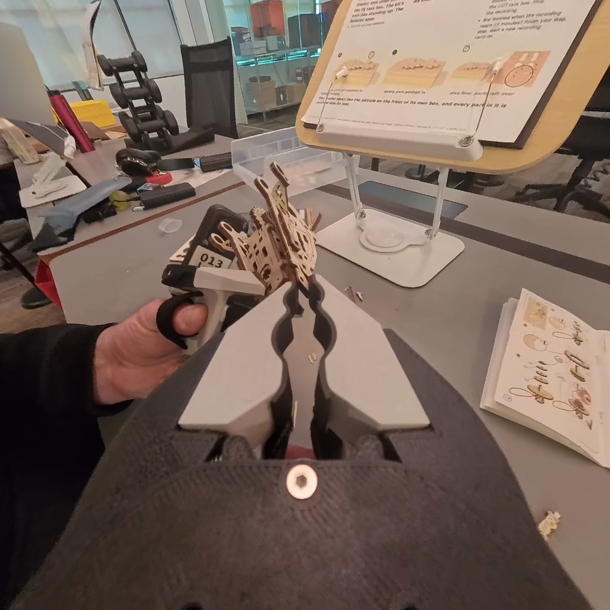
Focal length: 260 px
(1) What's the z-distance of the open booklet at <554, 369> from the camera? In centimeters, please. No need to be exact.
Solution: 25 cm
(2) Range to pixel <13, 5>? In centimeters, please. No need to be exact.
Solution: 289 cm
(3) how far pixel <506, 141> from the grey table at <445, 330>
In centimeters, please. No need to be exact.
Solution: 20 cm
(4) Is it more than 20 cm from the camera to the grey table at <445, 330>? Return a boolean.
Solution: true
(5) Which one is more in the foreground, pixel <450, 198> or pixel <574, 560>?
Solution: pixel <574, 560>
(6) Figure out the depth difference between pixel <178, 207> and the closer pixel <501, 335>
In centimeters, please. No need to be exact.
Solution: 36 cm
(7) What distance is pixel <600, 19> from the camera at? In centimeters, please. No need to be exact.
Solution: 23 cm
